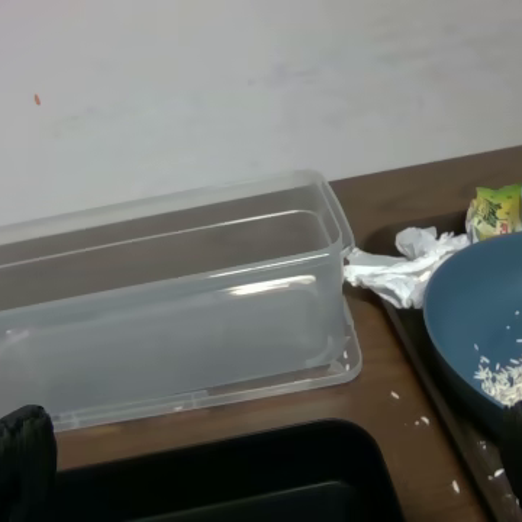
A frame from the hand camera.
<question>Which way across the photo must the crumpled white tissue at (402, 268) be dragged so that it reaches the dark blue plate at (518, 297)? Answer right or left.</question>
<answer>right</answer>
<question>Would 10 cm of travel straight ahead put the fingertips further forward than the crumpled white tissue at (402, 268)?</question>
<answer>no</answer>
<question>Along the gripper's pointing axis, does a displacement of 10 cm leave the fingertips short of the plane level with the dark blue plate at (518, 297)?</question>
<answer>yes</answer>
